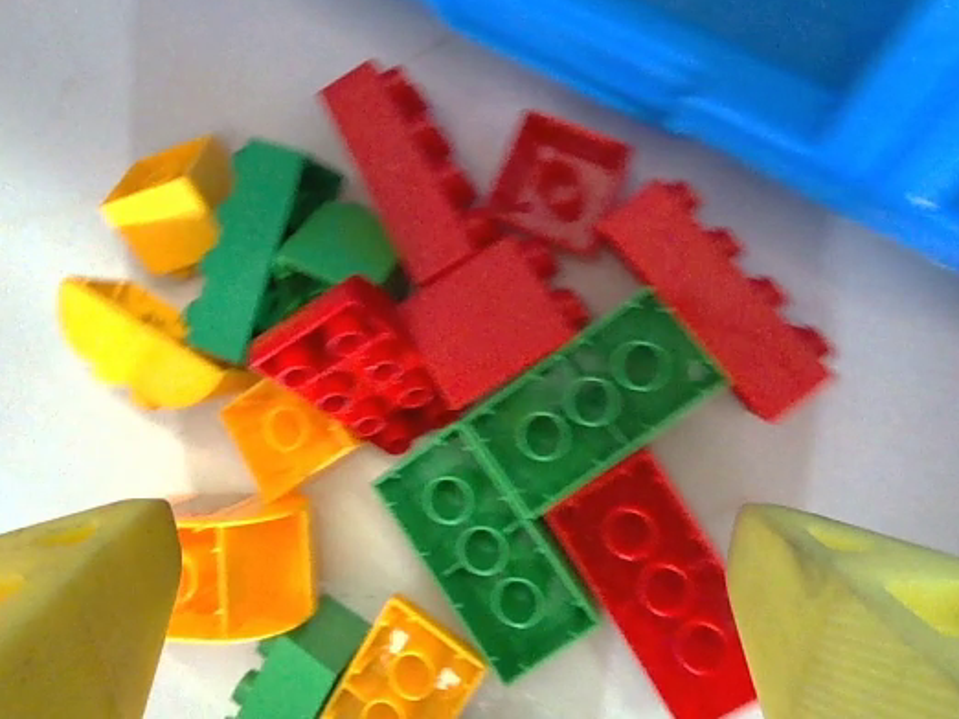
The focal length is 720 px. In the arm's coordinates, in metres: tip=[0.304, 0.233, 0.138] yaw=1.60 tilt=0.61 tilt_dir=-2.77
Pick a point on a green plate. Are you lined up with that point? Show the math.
Green plate: at (596, 398)
Where the gripper would land, going straight down: (541, 441)
Error right in the picture ≈ 0.014 m
Error up in the picture ≈ 0.013 m
Picture right, in the arm's axes = (cos(yaw), sin(yaw)) = (cos(1.60), sin(1.60)) = (-0.029, 1.000)
Picture up, in the arm's axes = (-sin(yaw), cos(yaw)) = (-1.000, -0.029)
Move = error right · picture right + error up · picture up = 0.014 · (-0.029, 1.000) + 0.013 · (-1.000, -0.029) = (-0.013, 0.014) m
Target = tip + move = (0.304, 0.233) + (-0.013, 0.014) = (0.291, 0.247) m
Distance to move = √((-0.013)² + 0.014²) = 0.019 m
Lined up (within 0.02 m)? 0.019 < 0.02, so yes
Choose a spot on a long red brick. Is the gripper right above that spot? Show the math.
Long red brick: at (715, 298)
Where the gripper would land, going straight down: (541, 441)
Error right in the picture ≈ 0.044 m
Error up in the picture ≈ 0.038 m
Picture right, in the arm's axes = (cos(yaw), sin(yaw)) = (cos(1.60), sin(1.60)) = (-0.029, 1.000)
Picture up, in the arm's axes = (-sin(yaw), cos(yaw)) = (-1.000, -0.029)
Move = error right · picture right + error up · picture up = 0.044 · (-0.029, 1.000) + 0.038 · (-1.000, -0.029) = (-0.039, 0.043) m
Target = tip + move = (0.304, 0.233) + (-0.039, 0.043) = (0.265, 0.276) m
Distance to move = √((-0.039)² + 0.043²) = 0.058 m
Lined up (within 0.02 m)? 0.058 ≥ 0.02, so no
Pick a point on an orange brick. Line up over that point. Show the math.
Orange brick: at (285, 433)
Where the gripper would land, going straight down: (541, 441)
Error right in the picture ≈ -0.075 m
Error up in the picture ≈ 0.000 m
Picture right, in the arm's axes = (cos(yaw), sin(yaw)) = (cos(1.60), sin(1.60)) = (-0.029, 1.000)
Picture up, in the arm's axes = (-sin(yaw), cos(yaw)) = (-1.000, -0.029)
Move = error right · picture right + error up · picture up = -0.075 · (-0.029, 1.000) + 0.000 · (-1.000, -0.029) = (0.002, -0.075) m
Target = tip + move = (0.304, 0.233) + (0.002, -0.075) = (0.306, 0.158) m
Distance to move = √(0.002² + (-0.075)²) = 0.075 m
Already lined up (within 0.02 m)? 0.075 ≥ 0.02, so no
